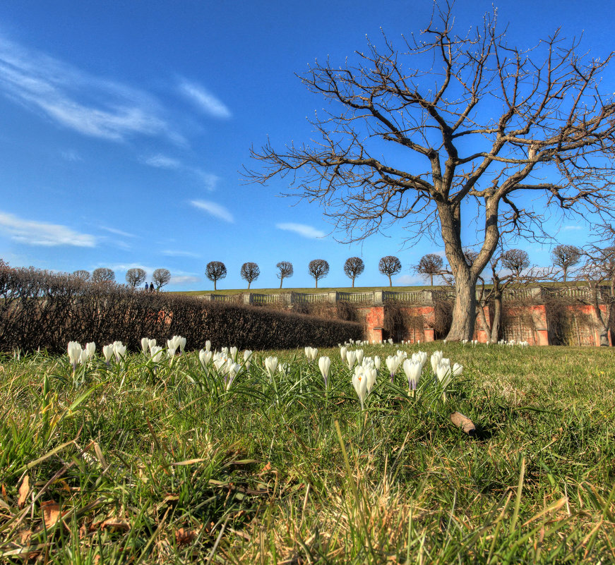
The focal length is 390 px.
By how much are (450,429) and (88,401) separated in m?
2.06

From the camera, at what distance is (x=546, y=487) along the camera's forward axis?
5.42 feet

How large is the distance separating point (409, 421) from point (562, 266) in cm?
2167

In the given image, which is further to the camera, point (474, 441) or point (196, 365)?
point (196, 365)

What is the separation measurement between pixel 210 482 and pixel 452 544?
0.89 m

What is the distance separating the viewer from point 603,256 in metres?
20.4

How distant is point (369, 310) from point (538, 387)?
28113mm

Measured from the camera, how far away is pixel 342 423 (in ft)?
6.97

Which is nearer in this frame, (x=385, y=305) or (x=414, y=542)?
(x=414, y=542)

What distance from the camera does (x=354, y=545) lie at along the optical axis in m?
1.11

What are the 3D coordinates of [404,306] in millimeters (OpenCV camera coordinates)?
(8187, 2017, 32375)

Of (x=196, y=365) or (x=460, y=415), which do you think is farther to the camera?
(x=196, y=365)

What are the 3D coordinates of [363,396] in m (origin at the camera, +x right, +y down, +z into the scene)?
(0.29, 0.59, 2.00)

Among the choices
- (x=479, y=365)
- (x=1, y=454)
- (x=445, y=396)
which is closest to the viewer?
(x=1, y=454)

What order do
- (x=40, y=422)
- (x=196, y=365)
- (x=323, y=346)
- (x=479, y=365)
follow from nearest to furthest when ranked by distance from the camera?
(x=40, y=422) → (x=196, y=365) → (x=479, y=365) → (x=323, y=346)

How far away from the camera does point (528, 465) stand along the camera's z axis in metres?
1.81

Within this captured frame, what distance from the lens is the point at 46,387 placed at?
2.25 metres

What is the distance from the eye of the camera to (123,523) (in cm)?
134

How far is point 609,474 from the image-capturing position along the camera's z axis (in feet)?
5.83

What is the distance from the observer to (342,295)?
32812 mm

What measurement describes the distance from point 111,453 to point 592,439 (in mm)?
2446

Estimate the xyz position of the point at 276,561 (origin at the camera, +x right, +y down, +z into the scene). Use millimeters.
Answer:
(-85, 763, 1055)

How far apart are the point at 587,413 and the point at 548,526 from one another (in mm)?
1505
